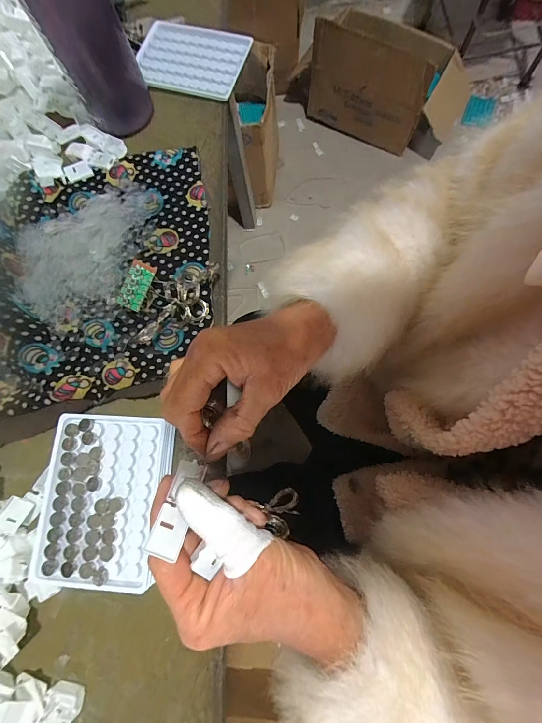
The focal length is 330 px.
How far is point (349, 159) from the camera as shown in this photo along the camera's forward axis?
47.22 inches

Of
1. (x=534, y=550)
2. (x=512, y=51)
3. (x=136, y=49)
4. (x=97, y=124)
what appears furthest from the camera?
(x=512, y=51)

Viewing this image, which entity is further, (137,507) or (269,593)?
(137,507)

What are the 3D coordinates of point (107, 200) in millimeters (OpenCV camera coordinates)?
(-175, -173, 351)

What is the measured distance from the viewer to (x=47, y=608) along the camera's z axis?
0.28 m

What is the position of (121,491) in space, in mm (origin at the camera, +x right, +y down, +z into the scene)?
(-123, 106, 268)

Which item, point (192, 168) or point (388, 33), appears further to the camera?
point (388, 33)

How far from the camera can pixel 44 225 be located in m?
0.35

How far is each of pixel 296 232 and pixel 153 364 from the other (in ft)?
3.17

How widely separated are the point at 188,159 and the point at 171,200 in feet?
0.17

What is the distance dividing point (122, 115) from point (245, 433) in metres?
0.39

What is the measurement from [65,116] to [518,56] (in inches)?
59.79

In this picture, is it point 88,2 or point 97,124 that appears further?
point 97,124

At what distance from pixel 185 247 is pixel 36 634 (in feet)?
1.20

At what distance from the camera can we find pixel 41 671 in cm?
26.5

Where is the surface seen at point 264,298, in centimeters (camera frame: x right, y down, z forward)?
(-2.2, -20.7, 108.8)

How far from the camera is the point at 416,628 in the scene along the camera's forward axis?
195 mm

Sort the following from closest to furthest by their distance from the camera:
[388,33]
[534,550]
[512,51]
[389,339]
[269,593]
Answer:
[534,550] < [269,593] < [389,339] < [388,33] < [512,51]

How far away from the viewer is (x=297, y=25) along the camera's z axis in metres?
1.13

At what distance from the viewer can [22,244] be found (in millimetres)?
347

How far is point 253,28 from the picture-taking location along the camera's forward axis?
119.9 cm

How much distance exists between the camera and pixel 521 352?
0.625 ft

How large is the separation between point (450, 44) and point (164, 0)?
3.684ft
